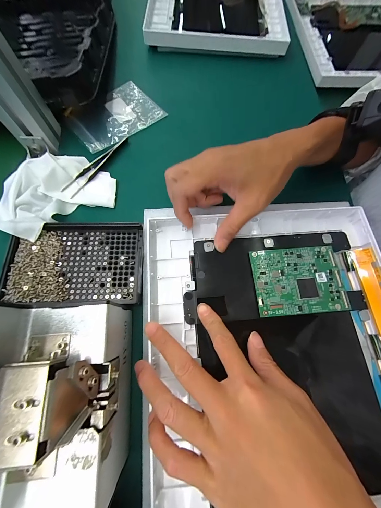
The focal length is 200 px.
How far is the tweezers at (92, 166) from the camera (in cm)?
27.1
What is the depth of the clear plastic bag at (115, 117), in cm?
30.4
